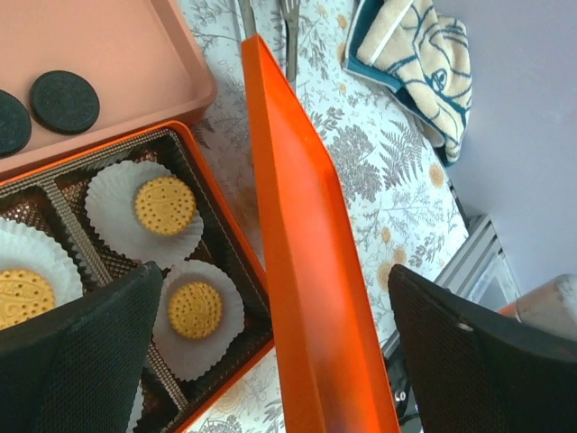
If the orange cookie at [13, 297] were moved to the opposite side of the gripper, would it then be to the right of the gripper from the camera's view?
yes

Seen from the wrist camera, if a straight sideways move brings the gripper against the orange cookie, which side of the orange cookie, right or left, gets touched?
right

